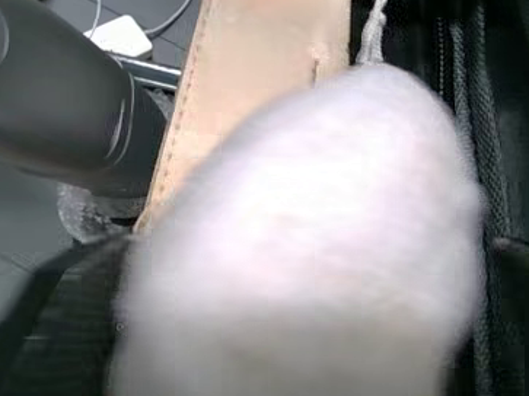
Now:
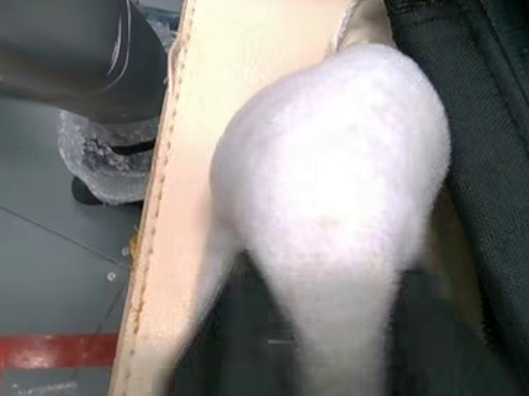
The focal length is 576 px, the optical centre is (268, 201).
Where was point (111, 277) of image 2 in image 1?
hidden
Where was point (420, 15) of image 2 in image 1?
moved
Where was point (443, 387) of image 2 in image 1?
on the gripper
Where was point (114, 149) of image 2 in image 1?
[113, 219]
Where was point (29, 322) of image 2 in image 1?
hidden
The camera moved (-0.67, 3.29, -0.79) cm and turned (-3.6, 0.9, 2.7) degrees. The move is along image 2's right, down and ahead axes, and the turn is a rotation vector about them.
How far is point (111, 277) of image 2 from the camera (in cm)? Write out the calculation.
Match in image 1: hidden, so can't triangulate
Depth by eye ≈ 74.9 cm
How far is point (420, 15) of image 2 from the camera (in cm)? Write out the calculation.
Match in image 1: it moved, so can't triangulate
Depth by eye ≈ 11.4 cm
